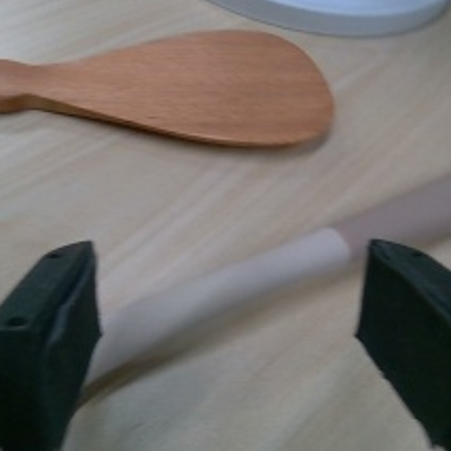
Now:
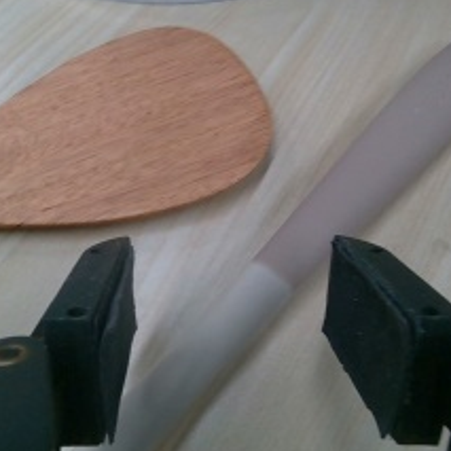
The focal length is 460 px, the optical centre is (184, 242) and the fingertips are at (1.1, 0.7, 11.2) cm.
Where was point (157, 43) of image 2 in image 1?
[258, 41]
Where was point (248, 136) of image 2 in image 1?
[315, 115]
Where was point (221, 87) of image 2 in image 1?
[299, 81]
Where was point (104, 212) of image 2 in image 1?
[197, 131]
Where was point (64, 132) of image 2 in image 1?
[175, 75]
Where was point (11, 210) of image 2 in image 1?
[125, 111]
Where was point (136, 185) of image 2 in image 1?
[224, 122]
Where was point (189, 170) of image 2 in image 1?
[266, 124]
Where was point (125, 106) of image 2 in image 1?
[225, 73]
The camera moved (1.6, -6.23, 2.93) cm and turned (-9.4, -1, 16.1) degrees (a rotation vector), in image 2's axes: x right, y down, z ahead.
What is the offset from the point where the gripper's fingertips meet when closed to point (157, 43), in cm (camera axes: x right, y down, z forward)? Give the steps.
In image 1: (258, 41)
Lens distortion: small
Corrected for the turn = (258, 41) rotated by (9.4, 1, -16.1) degrees = (198, -72)
Parallax in y = -72 - 43 = -115 px
Pixels from centre = -72 - 242 = -314 px
Depth = (focal length * move down - pixels from centre * move ahead) / parallax = (460 * (-6.23) - (-314) * 2.93) / (-115) = (-2865.8 - (-920.02)) / (-115) = -1945.78 / (-115) = 16.9 cm
Right of the camera = (x - centre x) * depth / focal length = (157 - 184) * 16.9 / 460 = -1.0 cm
Down from the camera = (y - centre y) * depth / focal length = (43 - 242) * 16.9 / 460 = -7.3 cm
Offset = (right, down, depth) - fingertips = (-1.0, -7.3, 16.9) - (1.1, 0.7, 11.2) = (-2.1, -8.0, 5.7) cm
Between the fingers? no
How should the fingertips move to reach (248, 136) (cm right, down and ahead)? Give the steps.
In image 1: (315, 115)
Lens distortion: small
Corrected for the turn = (315, 115) rotated by (9.4, 1, -16.1) degrees = (278, -7)
Parallax in y = -7 - 136 = -143 px
Pixels from centre = -7 - 242 = -249 px
Depth = (focal length * move down - pixels from centre * move ahead) / parallax = (460 * (-6.23) - (-249) * 2.93) / (-143) = (-2865.8 - (-729.57)) / (-143) = -2136.23 / (-143) = 14.9 cm
Right of the camera = (x - centre x) * depth / focal length = (248 - 184) * 14.9 / 460 = 2.1 cm
Down from the camera = (y - centre y) * depth / focal length = (136 - 242) * 14.9 / 460 = -3.4 cm
Offset = (right, down, depth) - fingertips = (2.1, -3.4, 14.9) - (1.1, 0.7, 11.2) = (1.0, -4.1, 3.7) cm
Between the fingers? no
